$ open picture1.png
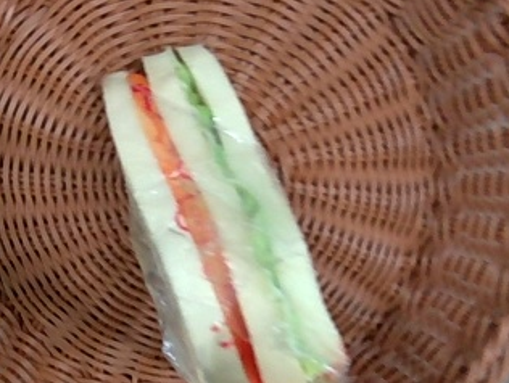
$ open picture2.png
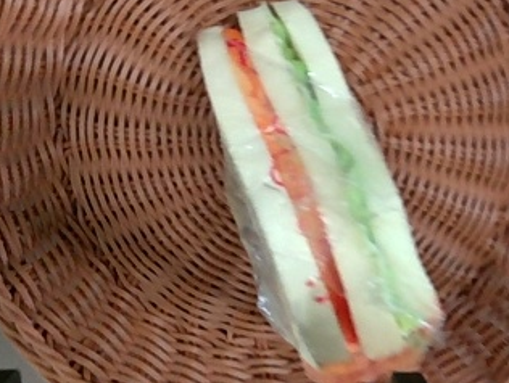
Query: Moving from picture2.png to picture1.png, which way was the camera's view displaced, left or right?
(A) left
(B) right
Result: (B)
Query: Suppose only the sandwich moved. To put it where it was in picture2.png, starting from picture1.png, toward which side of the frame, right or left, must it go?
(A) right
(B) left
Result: (A)
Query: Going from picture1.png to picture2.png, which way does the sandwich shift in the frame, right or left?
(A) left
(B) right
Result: (B)
